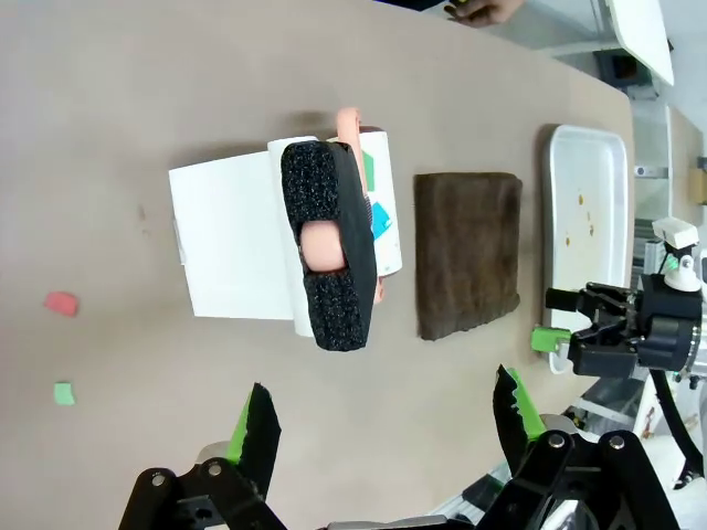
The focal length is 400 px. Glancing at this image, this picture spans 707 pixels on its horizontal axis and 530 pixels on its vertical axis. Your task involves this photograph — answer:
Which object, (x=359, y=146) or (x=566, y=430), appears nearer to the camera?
(x=566, y=430)

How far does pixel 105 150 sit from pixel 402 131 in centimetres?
24.9

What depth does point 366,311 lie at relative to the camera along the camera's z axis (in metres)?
0.164

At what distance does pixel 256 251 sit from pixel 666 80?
1.538 m

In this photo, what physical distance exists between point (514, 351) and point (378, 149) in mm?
375

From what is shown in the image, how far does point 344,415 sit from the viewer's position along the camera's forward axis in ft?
1.197

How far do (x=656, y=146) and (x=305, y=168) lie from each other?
389.1cm

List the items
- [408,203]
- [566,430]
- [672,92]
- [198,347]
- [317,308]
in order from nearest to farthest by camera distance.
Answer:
[566,430] < [317,308] < [198,347] < [408,203] < [672,92]

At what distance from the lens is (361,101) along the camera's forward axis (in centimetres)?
31.4

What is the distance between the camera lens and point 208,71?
9.36 inches

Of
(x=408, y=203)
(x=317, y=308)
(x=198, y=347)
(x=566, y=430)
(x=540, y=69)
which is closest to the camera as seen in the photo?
(x=566, y=430)

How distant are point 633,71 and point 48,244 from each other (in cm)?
419.4

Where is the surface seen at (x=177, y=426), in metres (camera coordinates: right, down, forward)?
(-0.142, 0.109, 0.272)

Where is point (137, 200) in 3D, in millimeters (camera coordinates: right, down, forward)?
(-148, -57, 231)

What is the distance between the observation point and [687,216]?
1791mm

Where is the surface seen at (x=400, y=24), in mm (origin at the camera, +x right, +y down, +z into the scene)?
(37, -247, 320)

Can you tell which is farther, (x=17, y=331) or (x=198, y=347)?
(x=198, y=347)

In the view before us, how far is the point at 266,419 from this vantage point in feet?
0.421

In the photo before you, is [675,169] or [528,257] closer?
[528,257]

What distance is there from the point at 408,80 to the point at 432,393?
0.330 meters

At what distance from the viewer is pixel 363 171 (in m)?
0.252

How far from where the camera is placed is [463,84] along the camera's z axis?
37.8cm

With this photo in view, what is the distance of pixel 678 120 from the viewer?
153.3cm
